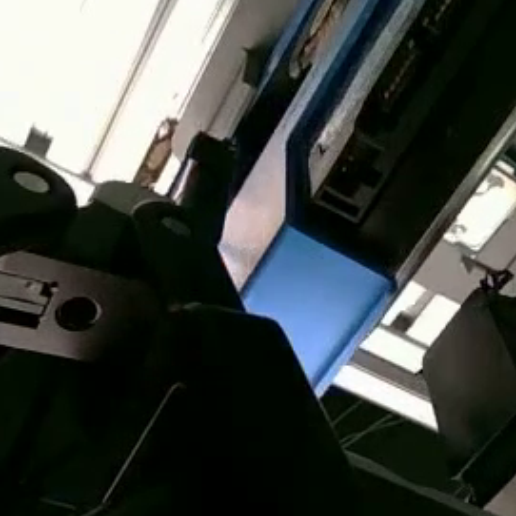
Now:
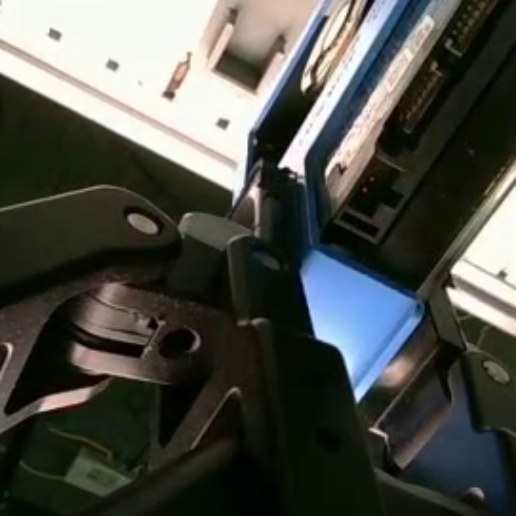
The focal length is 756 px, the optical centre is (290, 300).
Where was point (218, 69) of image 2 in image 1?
hidden
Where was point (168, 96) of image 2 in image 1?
hidden
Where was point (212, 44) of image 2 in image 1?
[212, 112]
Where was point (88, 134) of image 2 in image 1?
hidden
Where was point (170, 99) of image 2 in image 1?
hidden
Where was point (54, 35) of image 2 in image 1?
out of view
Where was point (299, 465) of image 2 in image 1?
on the gripper
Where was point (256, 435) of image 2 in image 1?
on the gripper
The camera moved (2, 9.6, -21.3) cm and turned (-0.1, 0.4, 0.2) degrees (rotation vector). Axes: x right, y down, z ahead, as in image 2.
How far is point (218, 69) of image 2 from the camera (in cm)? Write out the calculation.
In image 1: hidden, so can't triangulate
Depth by eye: about 45.0 cm
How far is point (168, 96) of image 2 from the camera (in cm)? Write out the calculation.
In image 1: hidden, so can't triangulate
Depth by eye: about 49.8 cm
